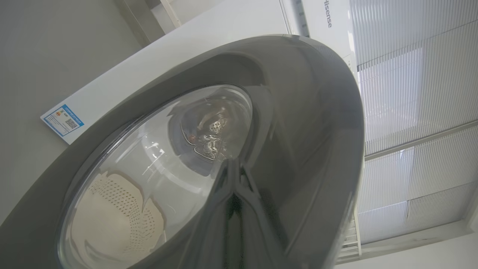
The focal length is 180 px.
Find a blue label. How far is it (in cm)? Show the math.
Position in the image: (62, 120)
Edge pixels: (53, 110), (72, 131)
Apparent size = √((72 - 53)² + (131 - 110)²) = 28 px
True size ≈ 6.6 cm
Distance from the camera = focal length × true size / apparent size = 180 × 6.6 / 28 = 42.4 cm
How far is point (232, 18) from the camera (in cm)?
32.0
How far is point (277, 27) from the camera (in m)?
0.339
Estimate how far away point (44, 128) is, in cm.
47.5
